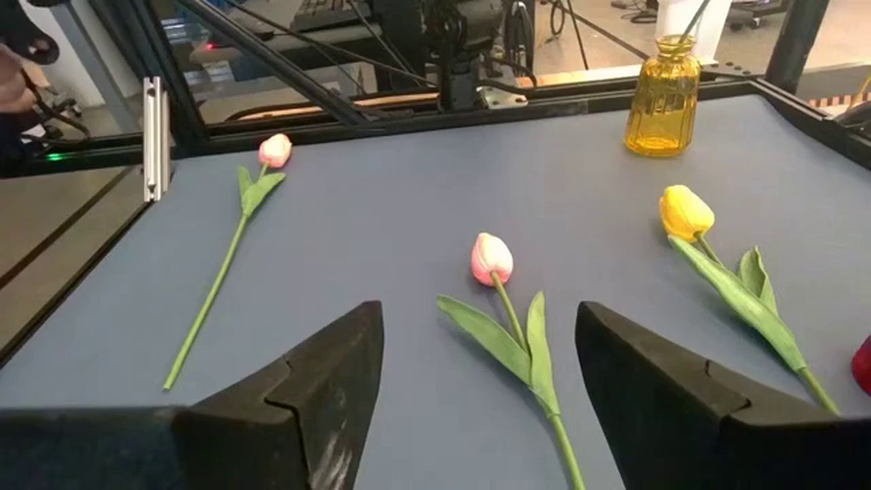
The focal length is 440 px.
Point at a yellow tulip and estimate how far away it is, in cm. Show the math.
Position in the image: (685, 211)
Opposite edges: (664, 195), (702, 233)
Apparent span = sqrt((702 - 664)**2 + (233 - 195)**2) = 54 px
Physical span ~ 4.0 cm
Depth = focal length * physical span / apparent span = 440 * 4.0 / 54 = 32.6 cm
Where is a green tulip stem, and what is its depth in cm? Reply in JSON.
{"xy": [806, 373], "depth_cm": 24.7}
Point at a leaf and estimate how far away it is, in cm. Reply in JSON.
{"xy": [482, 327], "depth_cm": 28.2}
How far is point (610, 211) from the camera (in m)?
0.394
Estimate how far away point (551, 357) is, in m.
0.278
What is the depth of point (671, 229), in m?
0.344
